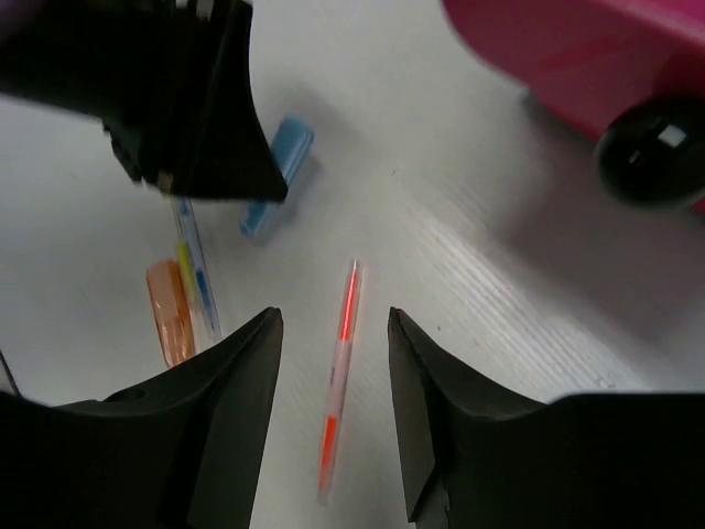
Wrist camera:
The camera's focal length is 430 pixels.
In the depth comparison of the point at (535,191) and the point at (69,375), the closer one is the point at (535,191).
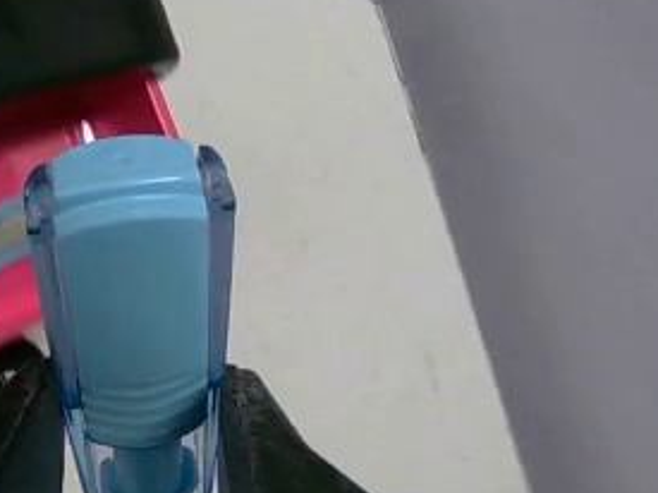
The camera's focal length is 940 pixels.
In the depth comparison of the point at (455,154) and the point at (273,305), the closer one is the point at (273,305).
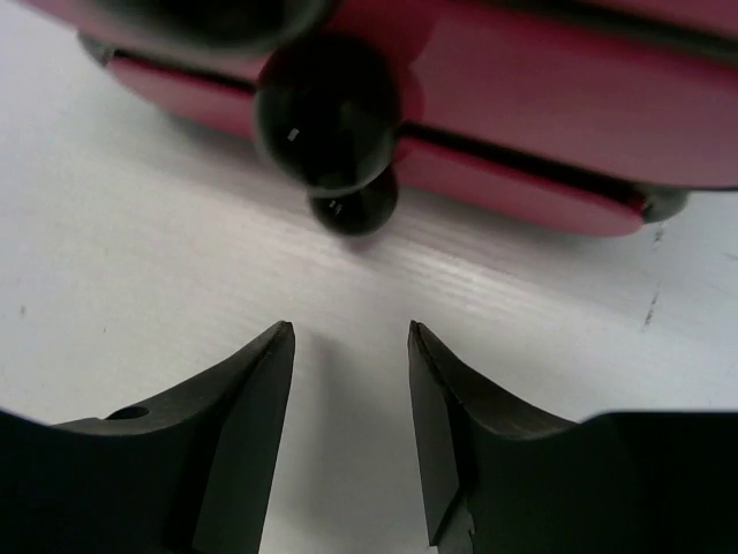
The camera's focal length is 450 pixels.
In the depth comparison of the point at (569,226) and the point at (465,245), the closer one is the point at (569,226).
